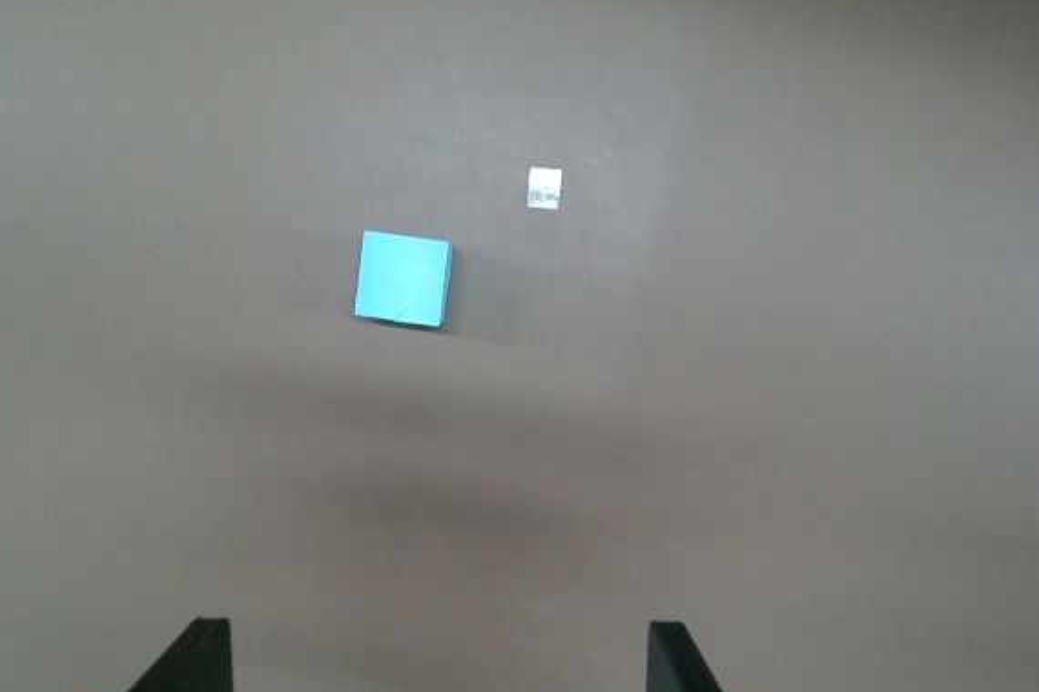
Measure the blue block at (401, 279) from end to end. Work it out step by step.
Physical span ≈ 6.4 cm
Opposite edges: (360, 274), (447, 285)
Apparent span = sqrt((447 - 360)^2 + (285 - 274)^2) = 88 px
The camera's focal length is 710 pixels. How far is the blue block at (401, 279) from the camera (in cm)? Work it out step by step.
Distance from the camera = focal length * physical span / apparent span = 710 * 6.4 / 88 = 51.6 cm
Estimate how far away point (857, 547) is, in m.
0.59
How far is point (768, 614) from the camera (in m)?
0.59
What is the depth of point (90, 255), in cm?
55.4
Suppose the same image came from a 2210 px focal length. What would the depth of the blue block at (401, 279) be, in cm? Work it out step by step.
Distance from the camera = focal length * physical span / apparent span = 2210 * 6.4 / 88 = 160.7 cm
